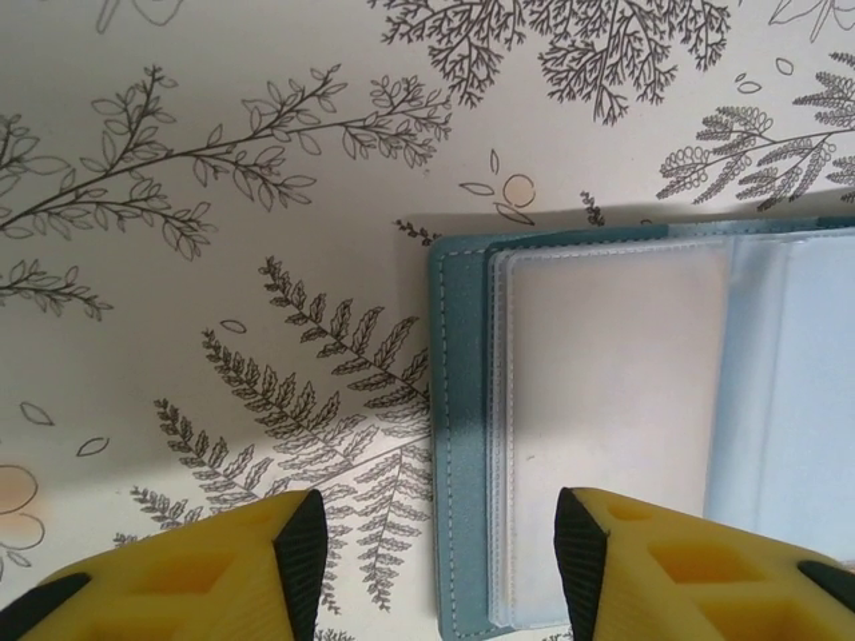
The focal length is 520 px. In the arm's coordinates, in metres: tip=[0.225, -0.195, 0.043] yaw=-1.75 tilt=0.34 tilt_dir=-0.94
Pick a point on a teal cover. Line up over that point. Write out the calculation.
Teal cover: pixel (462, 442)
Where the gripper would land: (409, 440)
Gap right in the picture ≈ 0.011 m
Gap up in the picture ≈ 0.002 m
Picture right, in the arm's axes = (cos(yaw), sin(yaw)) = (cos(-1.75), sin(-1.75)) = (-0.178, -0.984)
Picture up, in the arm's axes = (-sin(yaw), cos(yaw)) = (0.984, -0.178)
Move = gap right × picture right + gap up × picture up = 0.011 × (-0.178, -0.984) + 0.002 × (0.984, -0.178) = (0.000, -0.011) m
Target = tip + move = (0.225, -0.195) + (0.000, -0.011) = (0.225, -0.206) m
Length of the move = √(0.000² + (-0.011)²) = 0.011 m
Lined up to begin with (within 0.02 m)? 0.011 < 0.02, so yes
